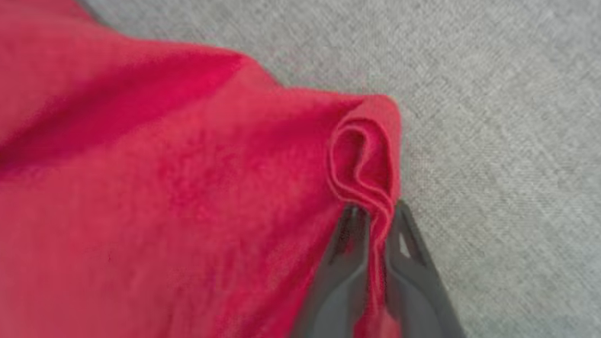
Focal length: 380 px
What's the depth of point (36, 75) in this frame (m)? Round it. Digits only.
0.11
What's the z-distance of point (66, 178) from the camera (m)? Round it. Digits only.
0.11
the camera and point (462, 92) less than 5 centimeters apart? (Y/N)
N.
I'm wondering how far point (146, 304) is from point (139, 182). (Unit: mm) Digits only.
35
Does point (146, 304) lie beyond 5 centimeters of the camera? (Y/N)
Y.
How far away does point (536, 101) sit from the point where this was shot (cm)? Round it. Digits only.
10
